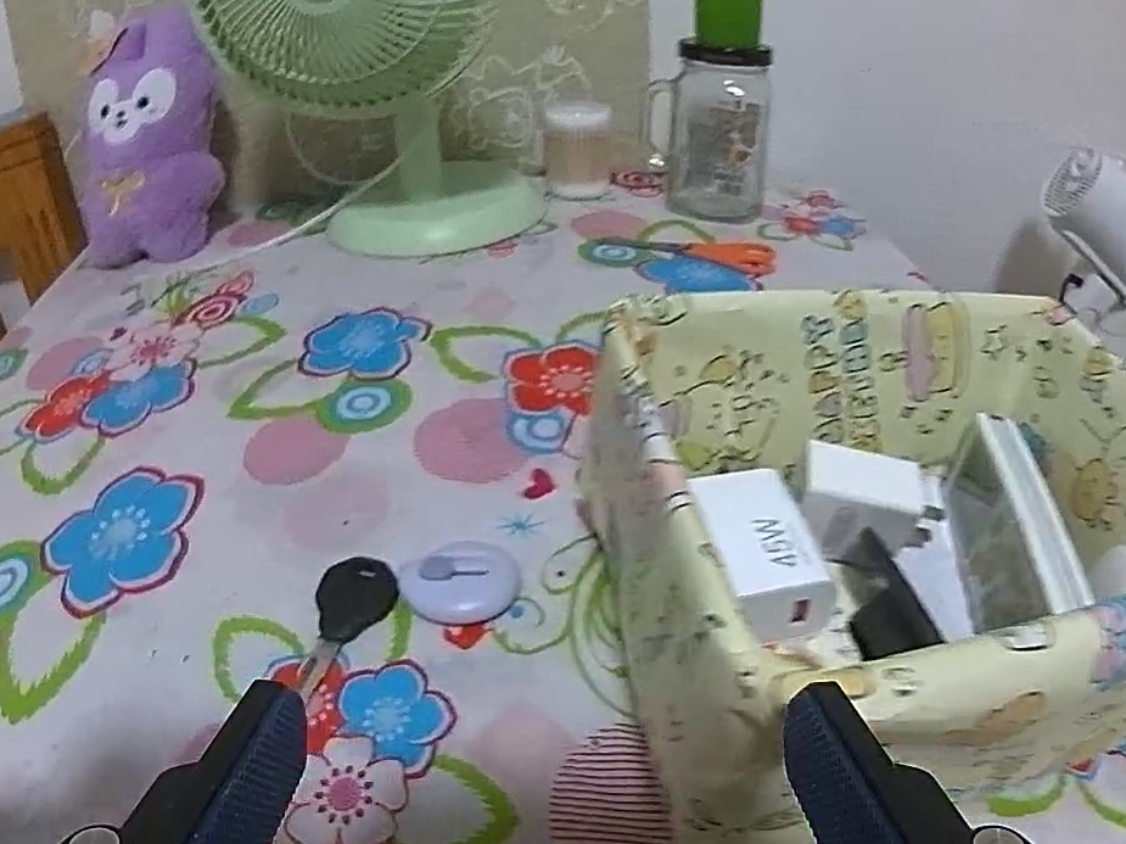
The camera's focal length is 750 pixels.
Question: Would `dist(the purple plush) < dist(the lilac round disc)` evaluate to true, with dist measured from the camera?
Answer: No.

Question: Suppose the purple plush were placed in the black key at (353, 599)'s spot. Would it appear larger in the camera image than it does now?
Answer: Yes.

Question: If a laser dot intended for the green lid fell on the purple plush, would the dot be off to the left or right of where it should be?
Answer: Left.

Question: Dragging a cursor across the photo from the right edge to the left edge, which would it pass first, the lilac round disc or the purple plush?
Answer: The lilac round disc.

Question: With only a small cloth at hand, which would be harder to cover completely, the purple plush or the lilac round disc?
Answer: The purple plush.

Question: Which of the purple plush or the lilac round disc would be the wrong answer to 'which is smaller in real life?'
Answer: The purple plush.

